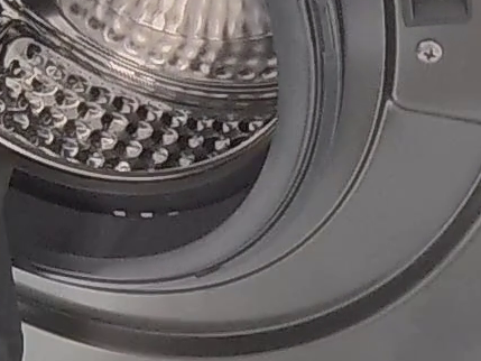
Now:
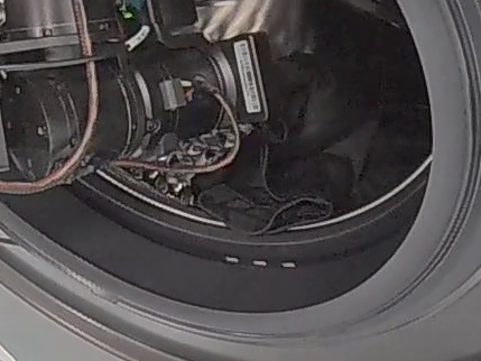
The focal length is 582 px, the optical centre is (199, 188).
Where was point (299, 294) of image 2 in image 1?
[177, 237]
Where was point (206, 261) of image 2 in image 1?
[93, 215]
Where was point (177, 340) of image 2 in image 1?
[67, 294]
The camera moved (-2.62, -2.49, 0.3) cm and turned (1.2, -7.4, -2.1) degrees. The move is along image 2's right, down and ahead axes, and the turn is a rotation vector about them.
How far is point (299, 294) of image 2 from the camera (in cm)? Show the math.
In image 1: (177, 237)
Lens distortion: small
Corrected for the turn = (177, 237) rotated by (-1.2, 7.4, 2.1) degrees = (250, 250)
Shift in x = 250 - 299 = -49 px
Pixels from centre = 250 - 199 = 51 px
Depth = (focal length * move right - pixels from centre * move ahead) / shift = (582 * (-2.62) - 51 * 0.3) / (-49) = (-1524.84 - 15.3) / (-49) = -1540.14 / (-49) = 31.4 cm
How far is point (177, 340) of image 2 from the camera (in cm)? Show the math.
In image 1: (67, 294)
Lens distortion: small
Corrected for the turn = (67, 294) rotated by (-1.2, 7.4, 2.1) degrees = (140, 301)
Shift in y = 301 - 340 = -39 px
Pixels from centre = 301 - 188 = 113 px
Depth = (focal length * move down - pixels from centre * move ahead) / shift = (582 * (-2.49) - 113 * 0.3) / (-39) = (-1449.18 - 33.9) / (-39) = -1483.08 / (-39) = 38.0 cm
